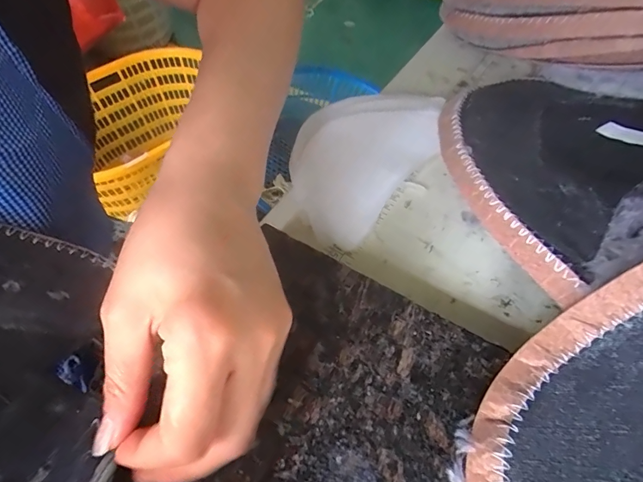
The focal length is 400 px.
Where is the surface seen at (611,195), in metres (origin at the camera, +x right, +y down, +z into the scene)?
(0.157, -0.025, 0.218)

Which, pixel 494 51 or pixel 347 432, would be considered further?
pixel 494 51

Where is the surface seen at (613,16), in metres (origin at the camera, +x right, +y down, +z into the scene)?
(0.202, -0.155, 0.277)

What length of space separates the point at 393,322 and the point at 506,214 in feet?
0.29

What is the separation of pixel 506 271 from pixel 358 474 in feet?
0.52

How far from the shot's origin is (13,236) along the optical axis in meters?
0.20

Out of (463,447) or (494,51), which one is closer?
(463,447)

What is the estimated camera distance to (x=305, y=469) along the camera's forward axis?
0.19 metres

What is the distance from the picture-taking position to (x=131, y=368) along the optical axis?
0.17m

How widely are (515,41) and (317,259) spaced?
25.6 centimetres

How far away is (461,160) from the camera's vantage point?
0.859ft

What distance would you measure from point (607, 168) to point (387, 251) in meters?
0.14

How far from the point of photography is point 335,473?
184 millimetres

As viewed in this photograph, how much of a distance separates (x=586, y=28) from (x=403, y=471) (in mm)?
325

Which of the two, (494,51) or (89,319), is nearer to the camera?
(89,319)

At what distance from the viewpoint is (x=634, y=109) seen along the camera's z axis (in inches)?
10.46

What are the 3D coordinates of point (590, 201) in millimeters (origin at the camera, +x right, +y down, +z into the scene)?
(148, -22, 220)

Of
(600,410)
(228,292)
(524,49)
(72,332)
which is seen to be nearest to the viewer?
(228,292)

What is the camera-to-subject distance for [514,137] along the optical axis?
0.907 feet

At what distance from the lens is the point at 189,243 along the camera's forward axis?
0.16 m

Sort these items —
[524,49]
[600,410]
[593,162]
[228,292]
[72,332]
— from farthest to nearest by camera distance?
[524,49]
[593,162]
[72,332]
[600,410]
[228,292]

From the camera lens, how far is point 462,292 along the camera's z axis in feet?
0.85

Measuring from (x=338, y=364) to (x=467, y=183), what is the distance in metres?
0.14
